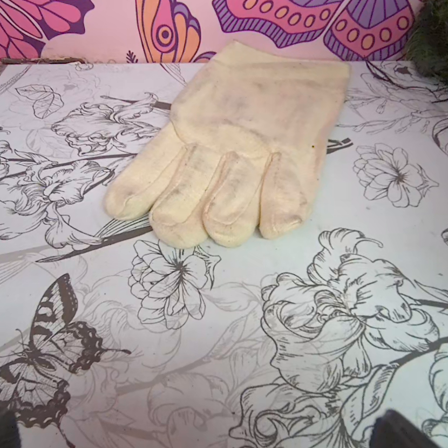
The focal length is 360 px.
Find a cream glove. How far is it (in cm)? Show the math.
Pixel: (226, 148)
Endpoints: (165, 126), (321, 173)
Span in the image = sqrt((321 - 165)^2 + (173 - 126)^2) = 163 px
Real span ≈ 12.8 cm
Distance = focal length * real span / span in the image = 360 * 12.8 / 163 = 28.3 cm
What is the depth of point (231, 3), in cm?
38.8
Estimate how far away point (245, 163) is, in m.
0.267
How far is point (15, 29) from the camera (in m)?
0.416
